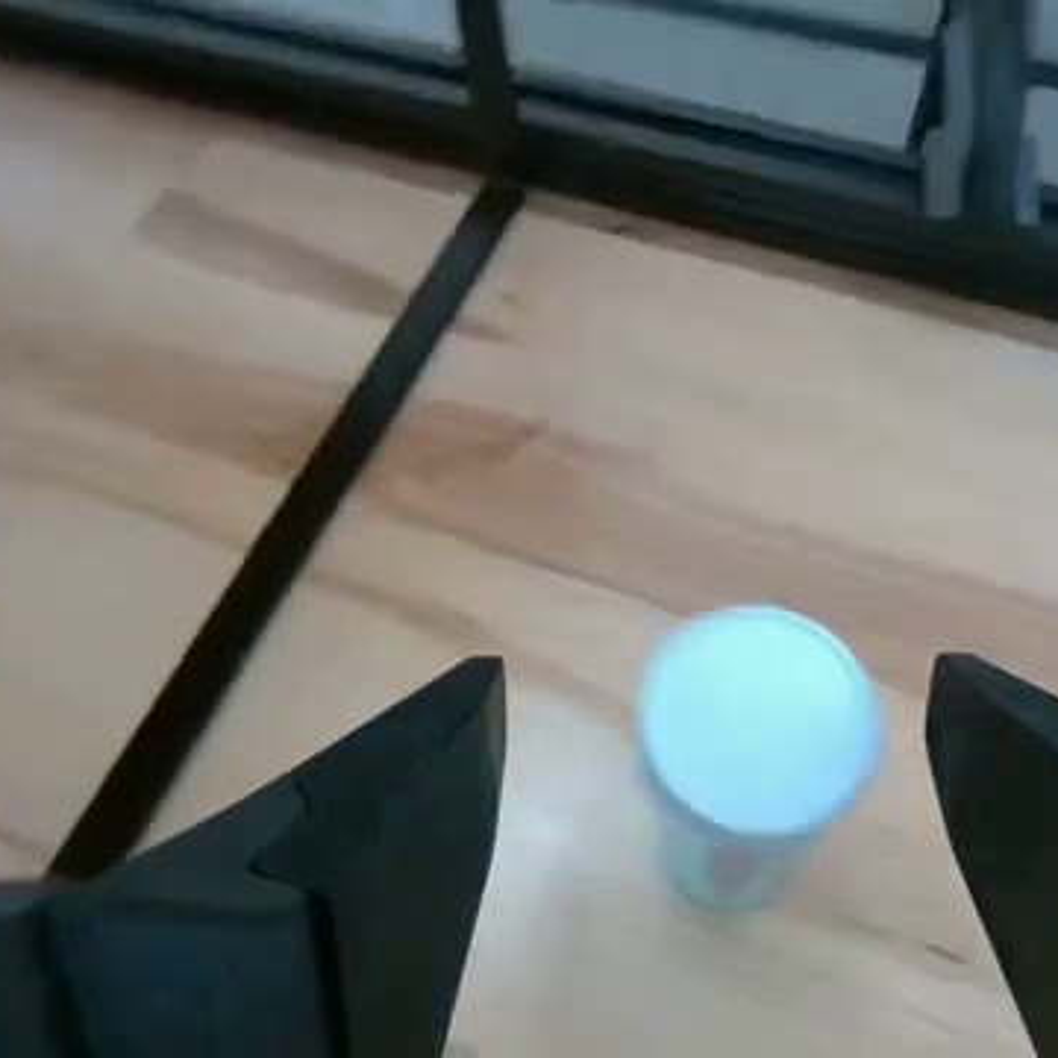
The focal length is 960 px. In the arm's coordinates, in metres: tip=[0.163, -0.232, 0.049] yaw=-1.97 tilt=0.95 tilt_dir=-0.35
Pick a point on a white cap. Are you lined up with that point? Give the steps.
White cap: at (759, 709)
Where the gripper would land if lowered vertically: (721, 695)
Error right in the image ≈ 0.004 m
Error up in the image ≈ -0.005 m
Image right, in the arm's axes = (cos(yaw), sin(yaw)) = (cos(-1.97), sin(-1.97)) = (-0.389, -0.921)
Image up, in the arm's axes = (-sin(yaw), cos(yaw)) = (0.921, -0.389)
Move = error right × image right + error up × image up = 0.004 × (-0.389, -0.921) + (-0.005) × (0.921, -0.389) = (-0.006, -0.002) m
New position = tip + move = (0.163, -0.232) + (-0.006, -0.002) = (0.157, -0.234) m
Distance to move = √((-0.006)² + (-0.002)²) = 0.006 m
Lined up (within 0.02 m)? 0.006 < 0.02, so yes
